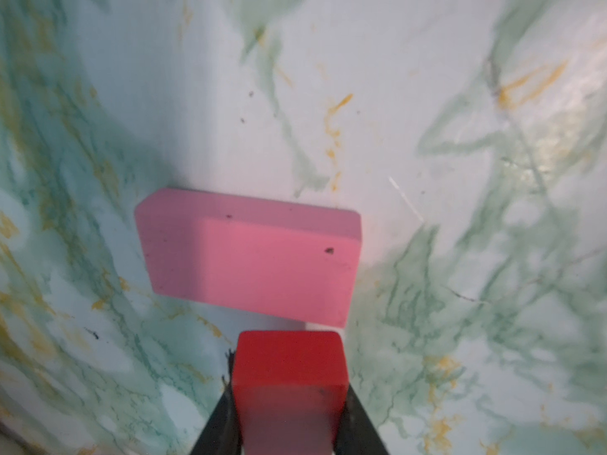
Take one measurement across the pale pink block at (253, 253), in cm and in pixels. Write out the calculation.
Real size ≈ 6.0 cm
Edges: (140, 236), (356, 270)
Size in pixels = √((356 - 140)² + (270 - 236)²) = 219 px
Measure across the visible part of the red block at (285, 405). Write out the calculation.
Real size ≈ 2.9 cm
Edges: (236, 405), (343, 405)
Size in pixels = 343 - 236 = 107 px
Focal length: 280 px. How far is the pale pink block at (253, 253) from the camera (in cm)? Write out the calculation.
Distance = focal length · real size / size in pixels = 280 · 6.0 / 219 = 7.7 cm
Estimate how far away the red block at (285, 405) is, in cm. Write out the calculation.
Distance = focal length · real size / size in pixels = 280 · 2.9 / 107 = 7.6 cm
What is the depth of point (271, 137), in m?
0.073
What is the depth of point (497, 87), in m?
0.061
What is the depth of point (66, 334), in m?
0.137
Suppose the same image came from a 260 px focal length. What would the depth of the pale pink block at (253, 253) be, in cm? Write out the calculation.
Distance = focal length · real size / size in pixels = 260 · 6.0 / 219 = 7.1 cm
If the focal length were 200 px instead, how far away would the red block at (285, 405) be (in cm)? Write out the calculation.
Distance = focal length · real size / size in pixels = 200 · 2.9 / 107 = 5.4 cm
